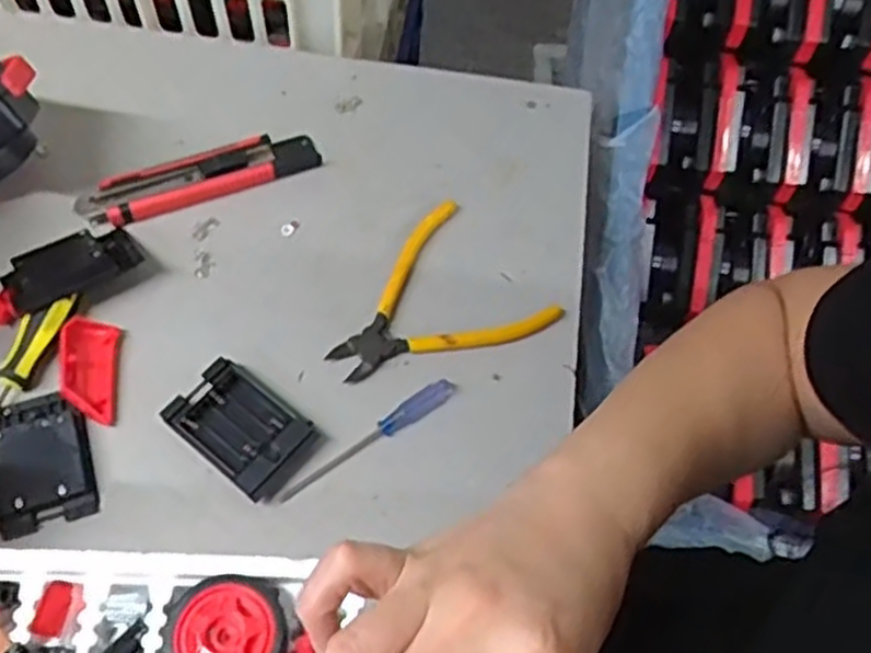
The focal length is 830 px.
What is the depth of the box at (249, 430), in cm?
49.6
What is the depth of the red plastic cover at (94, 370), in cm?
50.8
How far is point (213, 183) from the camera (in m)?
0.57
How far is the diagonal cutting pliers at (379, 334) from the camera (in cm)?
54.7
